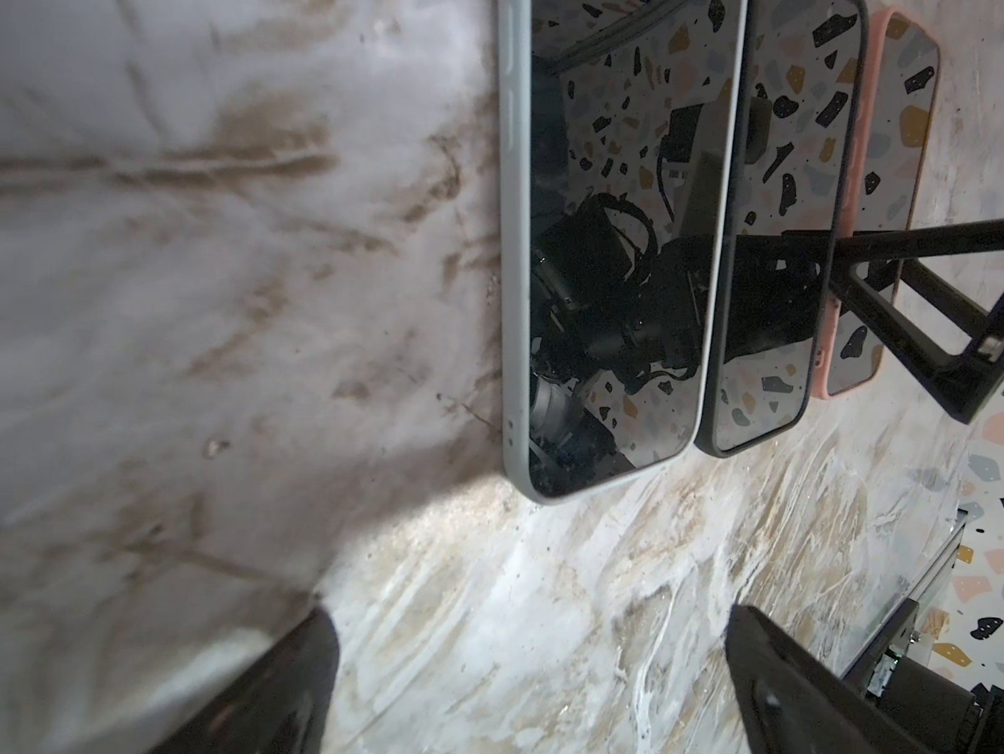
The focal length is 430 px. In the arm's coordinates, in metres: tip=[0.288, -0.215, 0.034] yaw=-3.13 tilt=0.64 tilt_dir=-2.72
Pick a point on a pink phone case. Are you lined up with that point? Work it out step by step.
Pink phone case: pixel (905, 50)
Going straight down, the gripper lands at: (467, 575)
Gap right in the image: about 0.205 m
Gap up in the image: about 0.163 m
Image right, in the arm's axes = (cos(yaw), sin(yaw)) = (cos(-3.13), sin(-3.13)) = (-1.000, -0.012)
Image up, in the arm's axes = (-sin(yaw), cos(yaw)) = (0.012, -1.000)
Move = gap right * image right + gap up * image up = 0.205 * (-1.000, -0.012) + 0.163 * (0.012, -1.000) = (-0.203, -0.165) m
Goal = tip + move = (0.288, -0.215) + (-0.203, -0.165) = (0.085, -0.380) m
Distance to move = sqrt((-0.203)^2 + (-0.165)^2) = 0.262 m
Lined up (within 0.02 m)? 0.262 >= 0.02, so no
